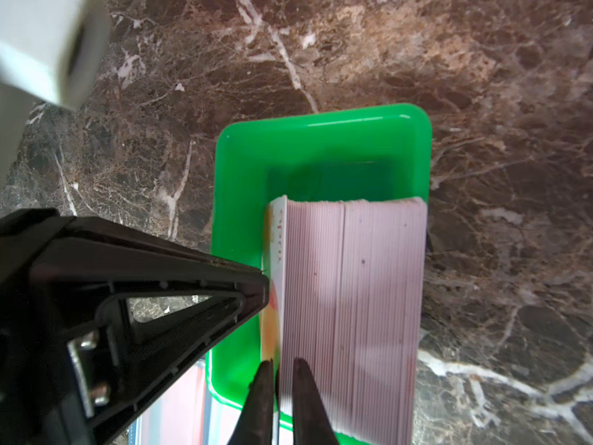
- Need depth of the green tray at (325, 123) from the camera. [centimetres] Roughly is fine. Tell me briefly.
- It's 11 centimetres away.
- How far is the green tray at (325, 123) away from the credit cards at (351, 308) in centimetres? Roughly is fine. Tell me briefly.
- About 7 centimetres apart.
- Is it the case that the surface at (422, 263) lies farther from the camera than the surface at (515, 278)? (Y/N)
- N
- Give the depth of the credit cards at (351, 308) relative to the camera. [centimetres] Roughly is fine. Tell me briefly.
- That's 10 centimetres.
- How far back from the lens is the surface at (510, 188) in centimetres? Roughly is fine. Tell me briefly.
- Roughly 12 centimetres from the viewpoint.
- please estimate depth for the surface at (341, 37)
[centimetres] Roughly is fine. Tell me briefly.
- Looks like 15 centimetres.
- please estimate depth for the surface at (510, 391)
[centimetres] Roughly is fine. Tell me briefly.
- About 12 centimetres from the camera.
